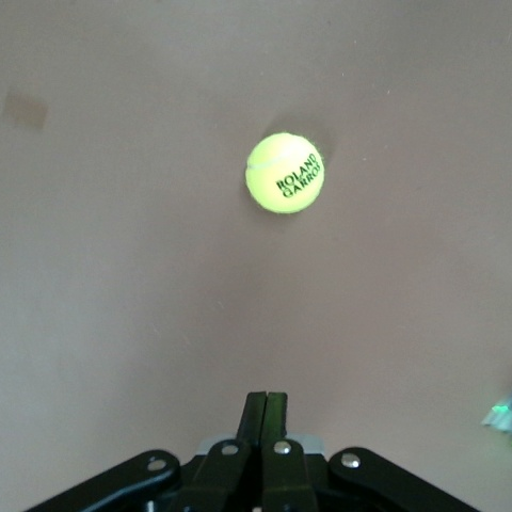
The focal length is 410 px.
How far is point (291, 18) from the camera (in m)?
0.35
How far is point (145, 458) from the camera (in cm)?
11.0
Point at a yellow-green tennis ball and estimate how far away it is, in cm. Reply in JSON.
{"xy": [284, 175], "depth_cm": 33.3}
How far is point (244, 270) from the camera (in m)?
0.42
